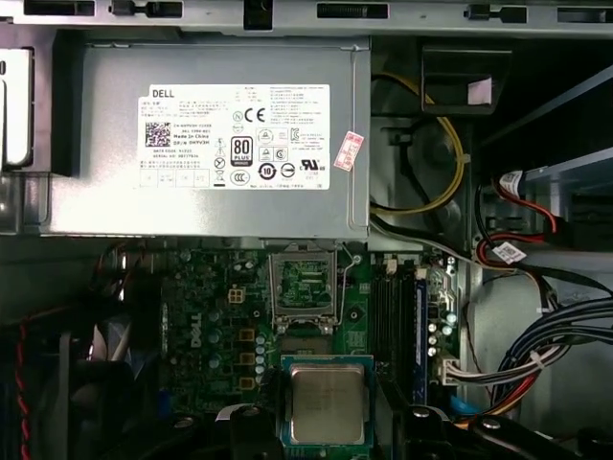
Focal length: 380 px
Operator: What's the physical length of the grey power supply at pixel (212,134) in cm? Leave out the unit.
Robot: 11.6
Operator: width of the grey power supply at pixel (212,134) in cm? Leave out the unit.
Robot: 7.9
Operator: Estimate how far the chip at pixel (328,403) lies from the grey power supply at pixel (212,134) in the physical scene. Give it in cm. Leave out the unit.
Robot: 11.8
